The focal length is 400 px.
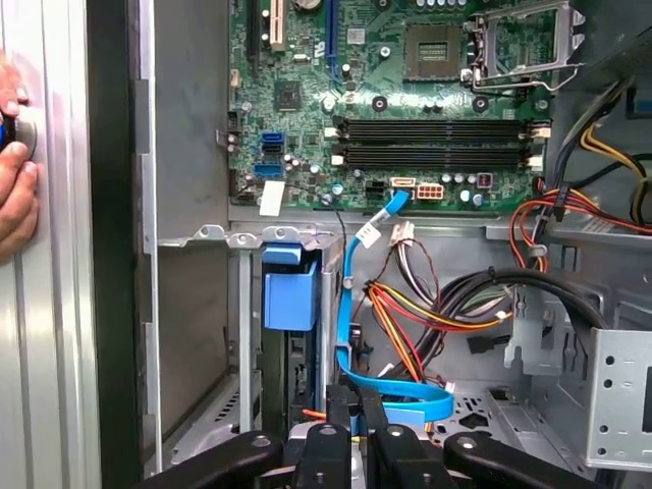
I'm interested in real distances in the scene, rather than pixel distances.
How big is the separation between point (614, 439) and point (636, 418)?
0.012 meters

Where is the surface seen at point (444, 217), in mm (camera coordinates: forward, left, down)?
(316, -93, -26)

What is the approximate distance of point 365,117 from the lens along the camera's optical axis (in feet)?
1.009

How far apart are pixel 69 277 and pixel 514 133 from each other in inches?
15.69

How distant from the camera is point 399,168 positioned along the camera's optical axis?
0.306 meters

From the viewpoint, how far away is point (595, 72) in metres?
0.261

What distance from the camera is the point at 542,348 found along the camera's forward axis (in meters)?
0.267

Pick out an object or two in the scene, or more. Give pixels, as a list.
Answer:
- flat blue data cable (392, 392)

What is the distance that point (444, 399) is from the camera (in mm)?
172

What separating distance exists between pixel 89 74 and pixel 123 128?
0.027m

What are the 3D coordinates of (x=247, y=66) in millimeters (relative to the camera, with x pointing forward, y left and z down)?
(314, 62, -144)

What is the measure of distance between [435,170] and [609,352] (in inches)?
6.95

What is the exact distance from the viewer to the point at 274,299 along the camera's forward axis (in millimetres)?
184

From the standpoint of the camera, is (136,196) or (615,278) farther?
(615,278)

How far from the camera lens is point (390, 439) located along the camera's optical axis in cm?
10.9

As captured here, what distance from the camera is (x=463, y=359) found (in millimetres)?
331

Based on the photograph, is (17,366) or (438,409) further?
(17,366)

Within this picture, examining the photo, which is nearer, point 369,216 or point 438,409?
point 438,409
